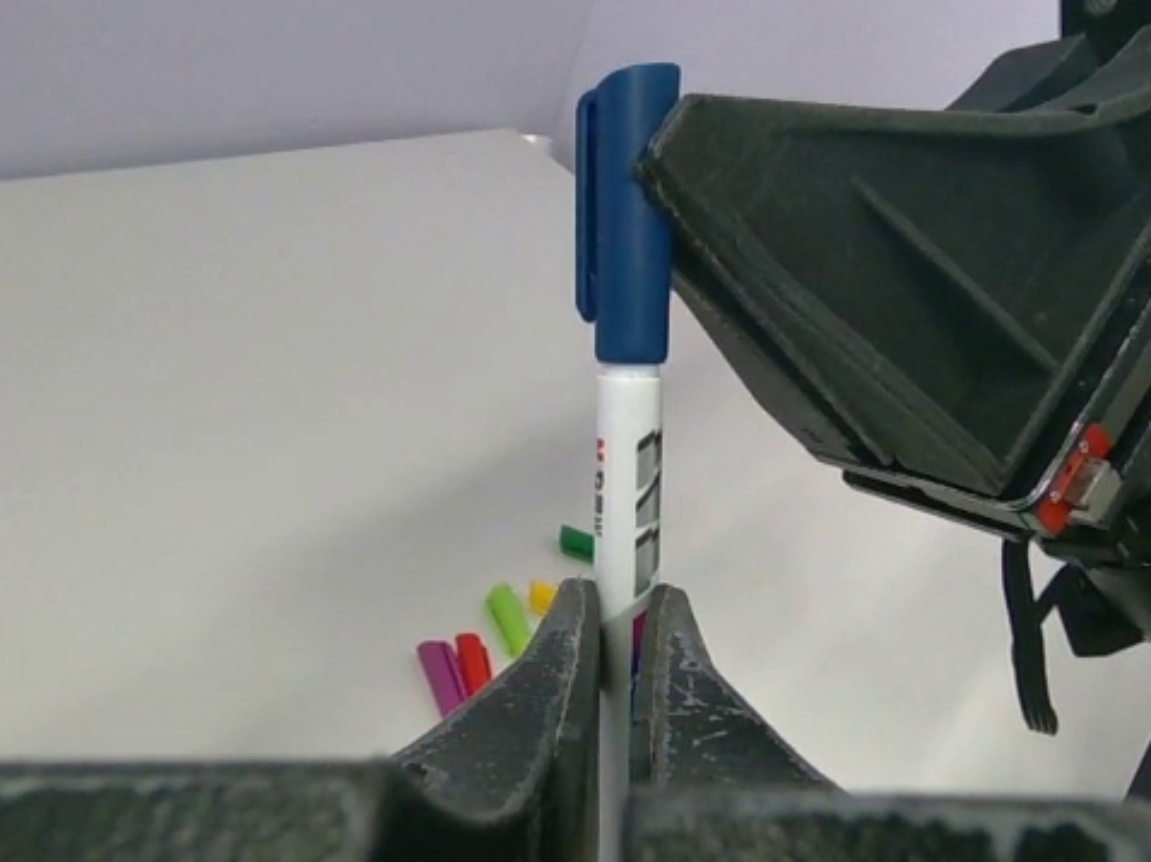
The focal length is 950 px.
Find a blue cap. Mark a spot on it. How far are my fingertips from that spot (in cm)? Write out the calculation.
Where the fingertips would meet: pixel (679, 619), depth ≈ 14.9 cm
Blue cap: pixel (622, 234), depth ≈ 13.4 cm
Forward = object depth - fingertip depth = 13.4 - 14.9 = -1.5 cm
Right of the fingertips ≈ -0.8 cm
Down from the fingertips ≈ -5.6 cm
Total distance = √(forward² + right² + down²) = √((-1.5)² + (-0.8)² + (-5.6)²) = 5.9 cm
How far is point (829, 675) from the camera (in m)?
0.51
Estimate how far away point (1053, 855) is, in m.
0.03
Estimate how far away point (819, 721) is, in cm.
48.4
